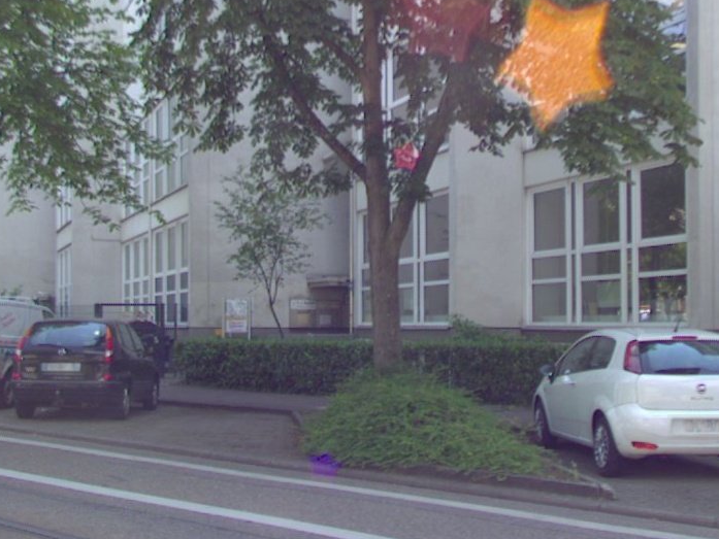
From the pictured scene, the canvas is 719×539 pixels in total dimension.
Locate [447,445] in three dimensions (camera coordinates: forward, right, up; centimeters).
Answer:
(1022, 87, -171)

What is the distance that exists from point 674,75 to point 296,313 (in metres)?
17.3

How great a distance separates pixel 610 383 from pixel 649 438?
72 cm

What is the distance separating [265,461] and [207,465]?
2.23ft

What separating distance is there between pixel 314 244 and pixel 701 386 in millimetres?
18949

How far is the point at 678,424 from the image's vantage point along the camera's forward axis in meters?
9.68

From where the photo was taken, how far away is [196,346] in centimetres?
2363

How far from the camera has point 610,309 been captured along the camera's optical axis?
19863 millimetres

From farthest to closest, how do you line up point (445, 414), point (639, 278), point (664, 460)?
point (639, 278) > point (445, 414) > point (664, 460)

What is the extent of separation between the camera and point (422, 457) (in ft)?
33.6

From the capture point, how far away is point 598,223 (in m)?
22.9

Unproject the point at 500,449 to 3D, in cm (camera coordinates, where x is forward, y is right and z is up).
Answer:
(999, 137, -172)

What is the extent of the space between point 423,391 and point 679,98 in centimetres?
440

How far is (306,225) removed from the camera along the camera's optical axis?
23.9 metres

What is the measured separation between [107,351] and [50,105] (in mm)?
9763

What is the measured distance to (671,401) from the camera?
32.2 ft

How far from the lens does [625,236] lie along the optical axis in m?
19.0

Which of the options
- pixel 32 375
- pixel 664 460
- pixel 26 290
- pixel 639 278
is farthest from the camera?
pixel 26 290

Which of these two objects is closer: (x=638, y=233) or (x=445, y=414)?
(x=445, y=414)

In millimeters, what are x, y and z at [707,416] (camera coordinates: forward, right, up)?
(9774, 3308, -1363)

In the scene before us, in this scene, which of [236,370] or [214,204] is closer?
[236,370]

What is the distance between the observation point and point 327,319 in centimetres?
2809

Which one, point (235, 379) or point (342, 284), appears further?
point (342, 284)
